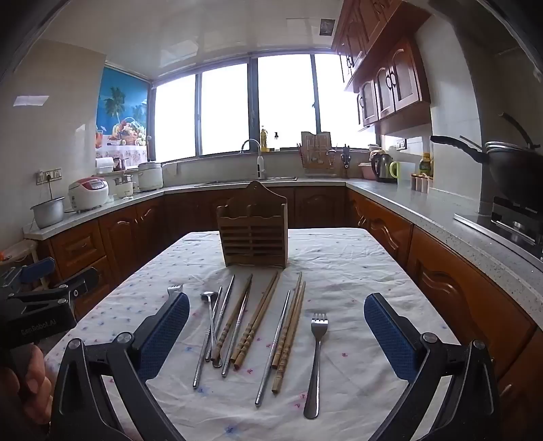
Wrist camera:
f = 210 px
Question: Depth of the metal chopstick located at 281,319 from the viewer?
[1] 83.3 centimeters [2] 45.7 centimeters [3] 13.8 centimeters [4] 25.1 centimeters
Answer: [4] 25.1 centimeters

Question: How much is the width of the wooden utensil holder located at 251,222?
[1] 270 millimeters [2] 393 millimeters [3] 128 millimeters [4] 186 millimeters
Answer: [3] 128 millimeters

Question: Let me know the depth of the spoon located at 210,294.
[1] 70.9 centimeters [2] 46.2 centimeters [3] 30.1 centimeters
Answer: [3] 30.1 centimeters

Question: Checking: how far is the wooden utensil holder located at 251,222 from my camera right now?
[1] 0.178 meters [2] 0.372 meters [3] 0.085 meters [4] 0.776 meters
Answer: [2] 0.372 meters

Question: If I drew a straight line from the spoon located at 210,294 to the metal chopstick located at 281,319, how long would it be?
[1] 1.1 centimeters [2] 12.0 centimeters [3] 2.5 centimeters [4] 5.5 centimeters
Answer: [2] 12.0 centimeters

